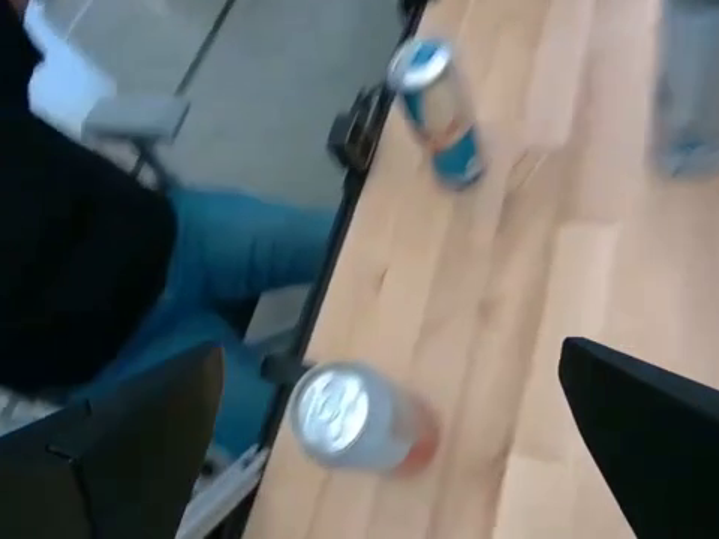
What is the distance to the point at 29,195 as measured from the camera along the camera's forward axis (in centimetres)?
55.8

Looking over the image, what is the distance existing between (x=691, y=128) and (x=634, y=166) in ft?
0.22

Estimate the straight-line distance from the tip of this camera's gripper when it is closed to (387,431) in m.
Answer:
0.17

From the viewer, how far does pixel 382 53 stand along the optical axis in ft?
6.12

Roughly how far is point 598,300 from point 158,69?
274.0cm

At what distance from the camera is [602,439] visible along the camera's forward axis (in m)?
0.09

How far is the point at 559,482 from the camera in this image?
1.040ft

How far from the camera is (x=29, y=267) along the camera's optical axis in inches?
22.14

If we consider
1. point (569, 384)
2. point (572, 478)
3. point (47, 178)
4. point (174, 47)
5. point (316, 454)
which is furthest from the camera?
point (174, 47)

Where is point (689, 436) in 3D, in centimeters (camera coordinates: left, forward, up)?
(-4.9, 7.2, -2.5)

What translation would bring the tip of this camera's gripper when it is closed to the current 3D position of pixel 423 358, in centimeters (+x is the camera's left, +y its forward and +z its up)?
(-4.2, 28.3, -5.3)

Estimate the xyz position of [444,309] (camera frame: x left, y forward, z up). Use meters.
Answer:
(-0.070, 0.404, -0.033)

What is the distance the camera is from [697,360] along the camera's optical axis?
317 millimetres

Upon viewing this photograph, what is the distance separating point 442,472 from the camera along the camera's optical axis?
348mm

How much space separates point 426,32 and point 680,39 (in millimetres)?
347

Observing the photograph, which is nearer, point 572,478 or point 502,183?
point 572,478

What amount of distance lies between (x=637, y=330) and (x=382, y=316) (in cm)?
19.3

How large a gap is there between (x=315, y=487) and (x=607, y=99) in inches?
16.32

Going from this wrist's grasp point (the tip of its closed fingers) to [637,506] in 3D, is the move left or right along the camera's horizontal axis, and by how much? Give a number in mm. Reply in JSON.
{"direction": "right", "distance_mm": 39}

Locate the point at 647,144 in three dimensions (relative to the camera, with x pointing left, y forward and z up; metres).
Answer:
(-0.236, 0.398, 0.102)

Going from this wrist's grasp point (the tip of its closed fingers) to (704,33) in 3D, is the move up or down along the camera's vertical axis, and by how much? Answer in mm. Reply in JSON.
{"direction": "up", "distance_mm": 148}

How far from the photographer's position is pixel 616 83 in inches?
17.24

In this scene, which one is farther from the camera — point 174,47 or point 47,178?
point 174,47

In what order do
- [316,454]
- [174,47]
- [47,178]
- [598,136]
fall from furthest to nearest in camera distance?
[174,47] → [47,178] → [598,136] → [316,454]

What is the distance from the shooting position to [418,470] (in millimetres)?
354

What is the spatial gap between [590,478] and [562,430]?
0.03m

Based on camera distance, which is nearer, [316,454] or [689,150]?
[316,454]
